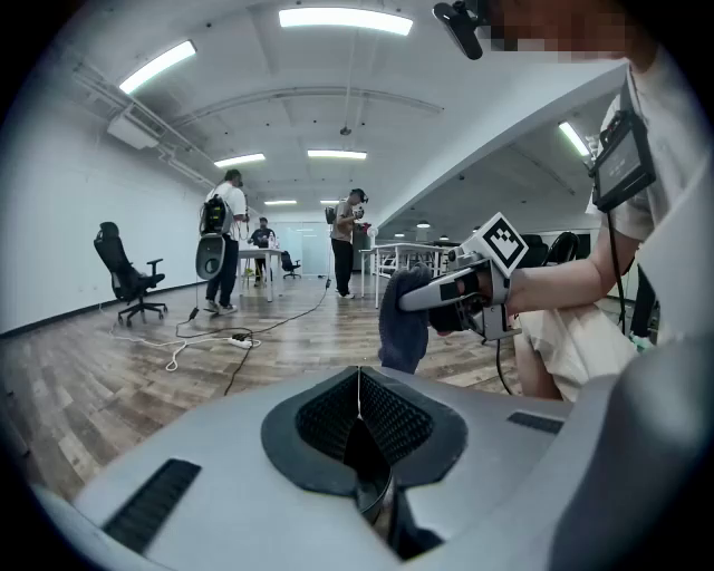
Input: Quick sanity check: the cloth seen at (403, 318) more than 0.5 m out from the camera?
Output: No.
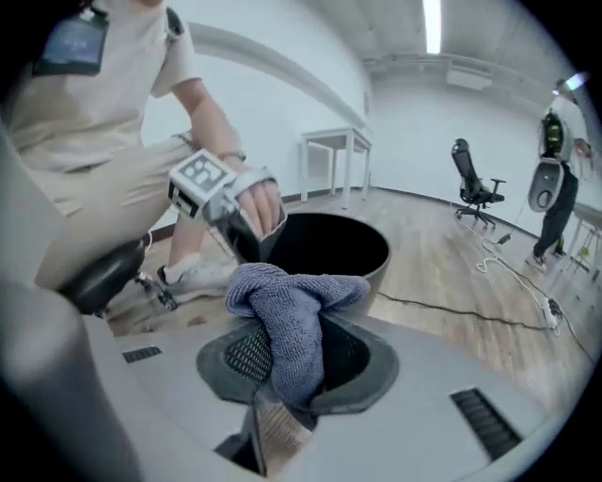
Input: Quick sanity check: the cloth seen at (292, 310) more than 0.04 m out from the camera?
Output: Yes.
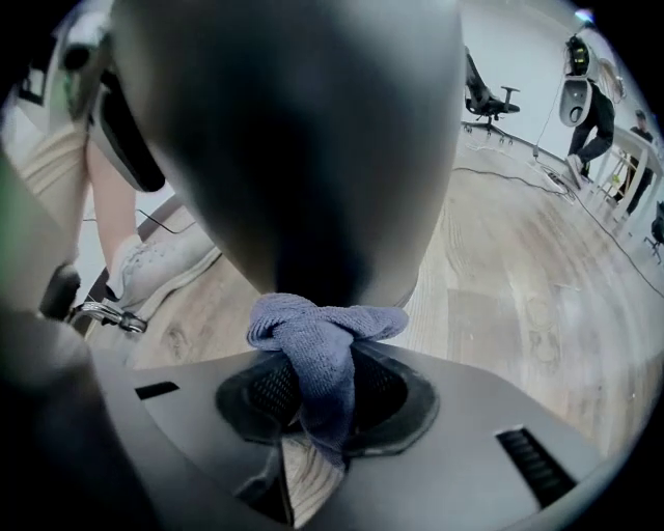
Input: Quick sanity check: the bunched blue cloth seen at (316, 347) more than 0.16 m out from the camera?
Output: No.
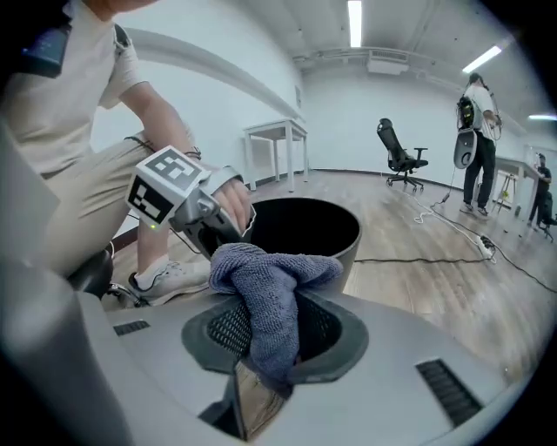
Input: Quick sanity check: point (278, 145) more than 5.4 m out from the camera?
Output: No.
